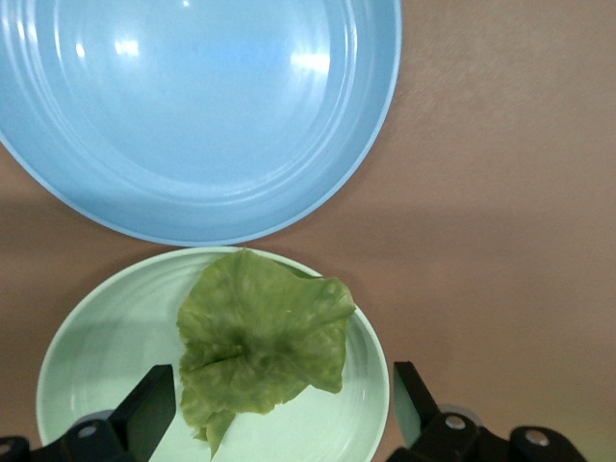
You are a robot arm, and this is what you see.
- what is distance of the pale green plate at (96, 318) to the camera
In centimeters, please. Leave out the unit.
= 20.6
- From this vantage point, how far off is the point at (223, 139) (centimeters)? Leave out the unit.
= 20.2
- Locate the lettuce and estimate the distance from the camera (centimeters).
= (261, 338), 17.8 centimeters
